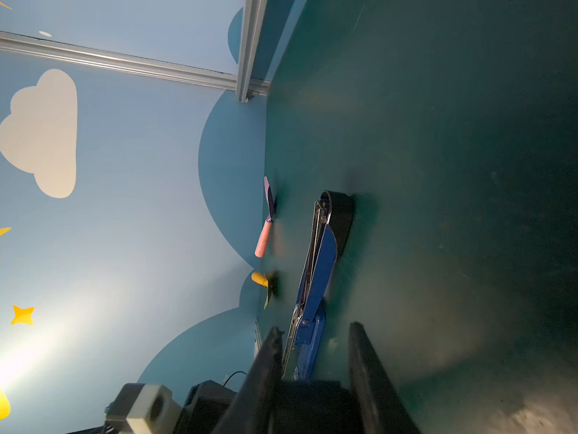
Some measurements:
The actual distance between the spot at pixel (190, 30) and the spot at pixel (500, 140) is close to 26.0 inches.
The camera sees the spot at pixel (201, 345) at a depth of 33.4 inches.
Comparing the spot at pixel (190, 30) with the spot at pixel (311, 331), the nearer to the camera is the spot at pixel (311, 331).
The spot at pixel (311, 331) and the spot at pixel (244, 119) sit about 26.5 inches from each other.
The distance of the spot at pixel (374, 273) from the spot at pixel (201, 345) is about 32.5 inches.
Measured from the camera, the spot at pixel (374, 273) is 7.2 inches away.
